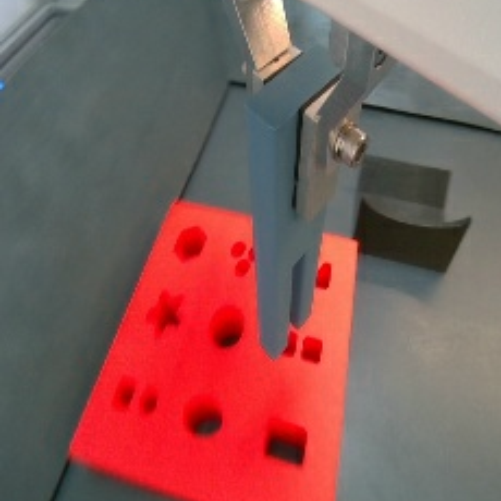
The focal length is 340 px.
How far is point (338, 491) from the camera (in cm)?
31.8
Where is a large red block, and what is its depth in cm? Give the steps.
Pixel: (186, 404)
Endpoints: (116, 338), (343, 391)
Size in pixels = √((343 − 116)² + (391 − 338)²) = 233 px
True size ≈ 22.5 cm
Depth = focal length × true size / size in pixels = 340 × 22.5 / 233 = 32.8 cm
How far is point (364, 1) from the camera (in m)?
0.074
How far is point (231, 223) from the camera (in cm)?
40.5
